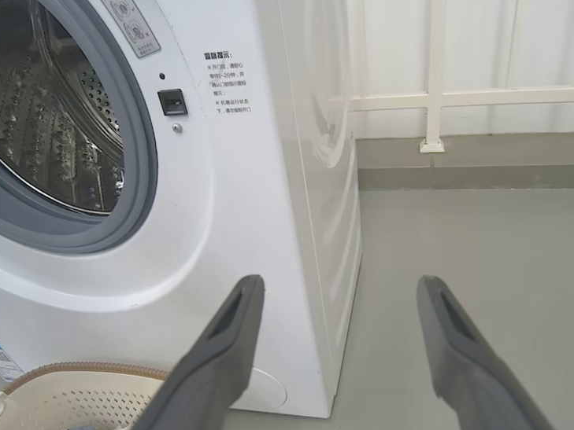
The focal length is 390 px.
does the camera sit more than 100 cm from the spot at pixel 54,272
No.
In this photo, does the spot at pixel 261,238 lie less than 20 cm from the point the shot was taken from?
No.
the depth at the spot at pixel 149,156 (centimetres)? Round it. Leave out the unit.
39
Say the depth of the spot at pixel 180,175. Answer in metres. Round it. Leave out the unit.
0.39
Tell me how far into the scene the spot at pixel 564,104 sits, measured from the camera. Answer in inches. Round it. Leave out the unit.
42
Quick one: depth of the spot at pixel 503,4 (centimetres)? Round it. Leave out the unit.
93
